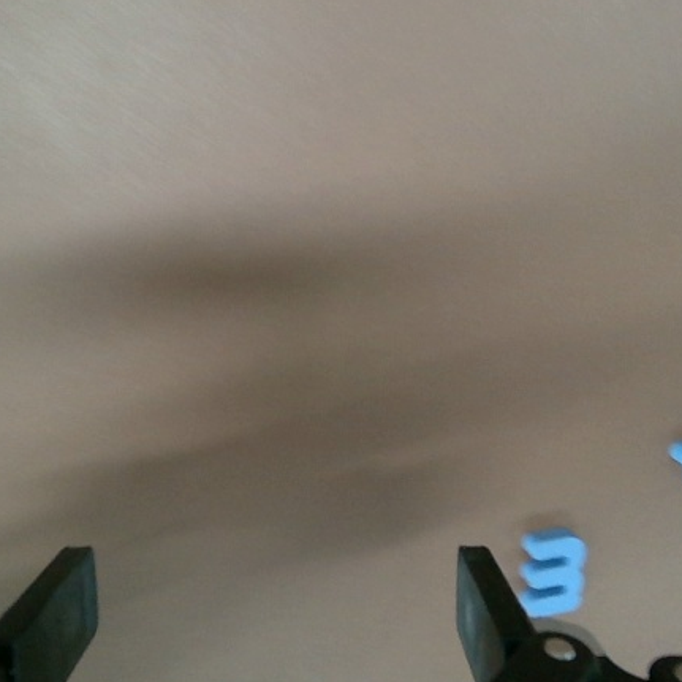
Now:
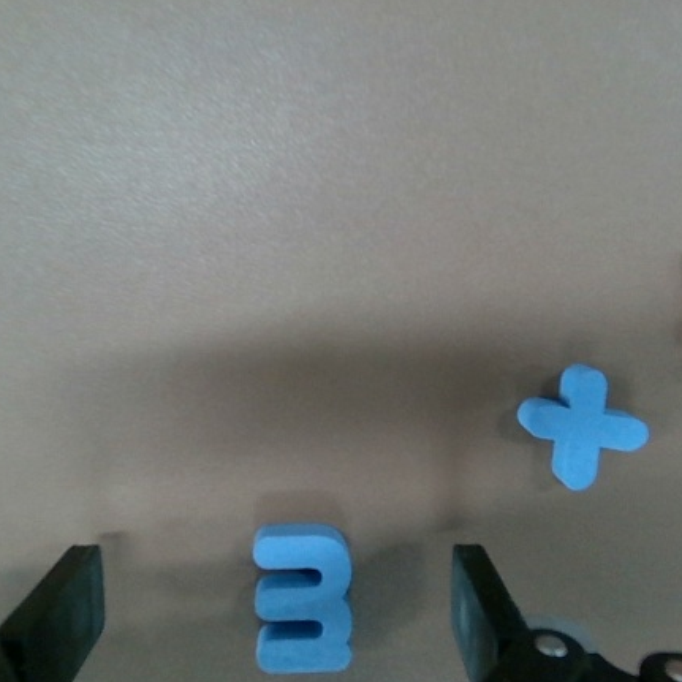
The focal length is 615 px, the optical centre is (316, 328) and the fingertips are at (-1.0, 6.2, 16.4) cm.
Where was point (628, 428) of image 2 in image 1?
out of view
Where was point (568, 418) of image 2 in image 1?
out of view
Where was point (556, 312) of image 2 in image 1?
out of view
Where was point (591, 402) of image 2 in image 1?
out of view
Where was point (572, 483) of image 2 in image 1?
out of view
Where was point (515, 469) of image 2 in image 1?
[664, 481]
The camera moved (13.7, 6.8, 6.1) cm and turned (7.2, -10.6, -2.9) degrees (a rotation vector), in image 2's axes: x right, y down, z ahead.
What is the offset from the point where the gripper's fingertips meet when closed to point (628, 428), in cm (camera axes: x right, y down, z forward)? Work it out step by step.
In image 1: out of view, so can't triangulate
Estimated depth ≈ 14.6 cm
Right of the camera = (x - centre x) · depth / focal length = (628 - 316) · 14.6 / 615 = 7.4 cm
Down from the camera = (y - centre y) · depth / focal length = (428 - 328) · 14.6 / 615 = 2.4 cm
From the fingertips = (right, down, depth) - fingertips = (7.4, 2.4, 14.6) - (-1.0, 6.2, 16.4) = (8.4, -3.8, -1.8) cm
Between the fingers? no
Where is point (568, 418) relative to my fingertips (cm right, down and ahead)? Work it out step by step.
In image 1: out of view, so can't triangulate
Estimated depth ≈ 14.6 cm
Right of the camera = (x - centre x) · depth / focal length = (568 - 316) · 14.6 / 615 = 6.0 cm
Down from the camera = (y - centre y) · depth / focal length = (418 - 328) · 14.6 / 615 = 2.1 cm
From the fingertips = (right, down, depth) - fingertips = (6.0, 2.1, 14.6) - (-1.0, 6.2, 16.4) = (7.0, -4.1, -1.8) cm
Between the fingers? no
